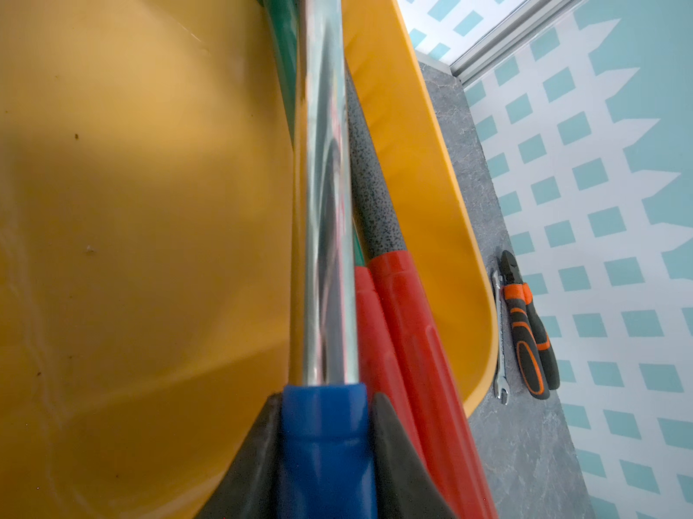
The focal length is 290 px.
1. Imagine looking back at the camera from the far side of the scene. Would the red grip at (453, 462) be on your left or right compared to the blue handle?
left
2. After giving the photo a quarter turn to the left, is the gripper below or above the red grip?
below
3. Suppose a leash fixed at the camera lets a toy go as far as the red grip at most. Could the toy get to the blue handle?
yes
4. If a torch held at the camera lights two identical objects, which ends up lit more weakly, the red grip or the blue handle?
the red grip
